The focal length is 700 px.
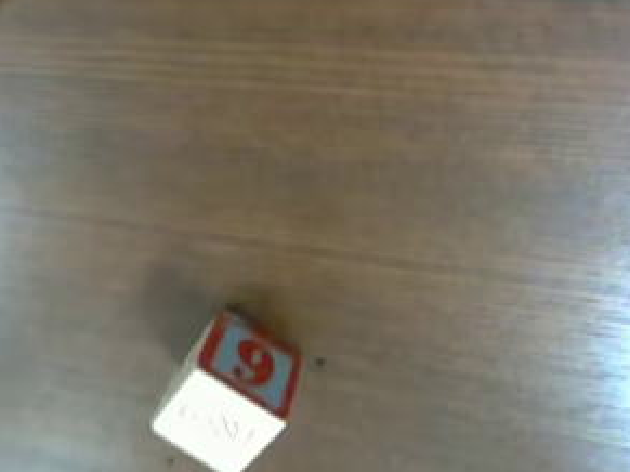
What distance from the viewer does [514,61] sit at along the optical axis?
0.548 ft

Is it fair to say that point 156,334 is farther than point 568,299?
Yes

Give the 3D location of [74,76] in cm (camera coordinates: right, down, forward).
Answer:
(-6.4, -4.3, 18.1)

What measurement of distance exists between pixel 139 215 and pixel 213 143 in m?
0.033

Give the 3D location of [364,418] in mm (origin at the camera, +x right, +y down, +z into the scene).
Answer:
(15, 57, 223)

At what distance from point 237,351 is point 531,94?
0.097 meters

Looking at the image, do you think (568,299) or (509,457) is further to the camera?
(509,457)

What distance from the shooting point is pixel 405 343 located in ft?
0.679

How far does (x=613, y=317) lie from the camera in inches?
7.63

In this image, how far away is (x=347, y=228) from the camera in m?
0.192

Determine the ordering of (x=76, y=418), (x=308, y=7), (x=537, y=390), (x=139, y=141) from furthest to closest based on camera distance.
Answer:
(x=76, y=418) → (x=537, y=390) → (x=139, y=141) → (x=308, y=7)

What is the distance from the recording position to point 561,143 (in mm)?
174

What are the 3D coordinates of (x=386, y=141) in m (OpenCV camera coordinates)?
(0.016, -0.023, 0.179)

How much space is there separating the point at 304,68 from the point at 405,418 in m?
0.111

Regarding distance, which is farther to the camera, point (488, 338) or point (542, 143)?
point (488, 338)

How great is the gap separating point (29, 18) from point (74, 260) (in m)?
0.073

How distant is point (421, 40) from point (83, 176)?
0.316ft

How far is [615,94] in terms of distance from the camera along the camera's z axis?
168 millimetres

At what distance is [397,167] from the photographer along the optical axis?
0.182 metres

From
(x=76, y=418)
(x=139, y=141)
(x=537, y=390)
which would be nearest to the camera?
(x=139, y=141)

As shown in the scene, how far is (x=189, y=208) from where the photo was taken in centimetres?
19.5

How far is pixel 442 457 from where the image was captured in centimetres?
22.6

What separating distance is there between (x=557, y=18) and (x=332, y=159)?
56 mm
